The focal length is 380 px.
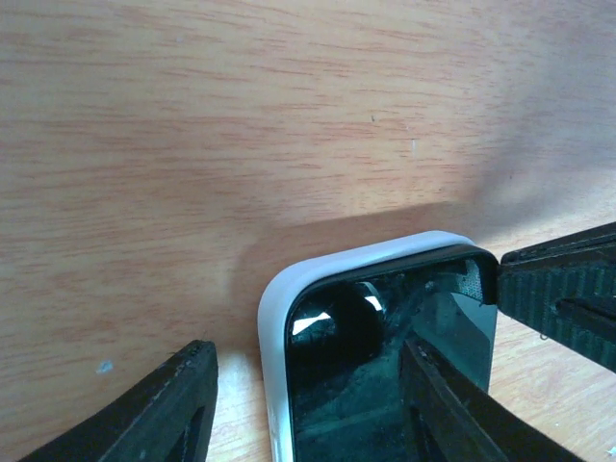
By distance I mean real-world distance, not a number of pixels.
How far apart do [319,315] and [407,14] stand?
0.283 feet

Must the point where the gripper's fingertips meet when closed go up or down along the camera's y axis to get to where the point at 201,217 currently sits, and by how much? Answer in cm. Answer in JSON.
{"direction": "up", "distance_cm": 3.6}

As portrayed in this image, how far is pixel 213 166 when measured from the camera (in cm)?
8.9

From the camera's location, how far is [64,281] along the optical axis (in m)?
0.079

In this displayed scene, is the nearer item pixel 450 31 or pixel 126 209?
pixel 126 209

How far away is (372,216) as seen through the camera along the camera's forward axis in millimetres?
112

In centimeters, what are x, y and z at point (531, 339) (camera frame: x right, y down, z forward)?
(9.9, 4.9, 16.3)

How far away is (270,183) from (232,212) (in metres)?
0.012

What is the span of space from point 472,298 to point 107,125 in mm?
106

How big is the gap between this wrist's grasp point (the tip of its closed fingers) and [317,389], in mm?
8

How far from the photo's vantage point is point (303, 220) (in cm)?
10.2

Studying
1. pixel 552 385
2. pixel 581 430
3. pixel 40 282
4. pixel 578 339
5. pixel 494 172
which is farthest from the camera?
pixel 581 430

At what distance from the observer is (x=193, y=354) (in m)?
0.085

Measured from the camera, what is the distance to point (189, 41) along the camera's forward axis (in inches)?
3.22

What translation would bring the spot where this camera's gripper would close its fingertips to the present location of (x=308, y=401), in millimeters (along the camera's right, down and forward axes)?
(0, 11, 1)

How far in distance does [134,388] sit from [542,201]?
15.4 cm

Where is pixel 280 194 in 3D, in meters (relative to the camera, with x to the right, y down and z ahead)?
(-0.006, -0.009, 0.098)

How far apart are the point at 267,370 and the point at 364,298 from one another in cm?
3.0

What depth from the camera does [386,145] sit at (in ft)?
0.361

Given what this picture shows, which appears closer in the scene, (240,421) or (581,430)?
(240,421)

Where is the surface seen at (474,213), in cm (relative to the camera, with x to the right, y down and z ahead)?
(5.9, -0.5, 13.2)

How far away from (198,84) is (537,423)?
20.8 cm

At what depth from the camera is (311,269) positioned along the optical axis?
0.314 ft

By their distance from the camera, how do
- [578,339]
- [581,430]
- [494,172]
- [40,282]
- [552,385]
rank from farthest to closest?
[581,430], [552,385], [494,172], [578,339], [40,282]

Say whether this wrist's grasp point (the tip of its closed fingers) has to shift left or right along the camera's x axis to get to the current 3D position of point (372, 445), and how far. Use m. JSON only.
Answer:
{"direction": "right", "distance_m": 0.019}

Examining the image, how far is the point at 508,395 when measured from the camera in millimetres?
163
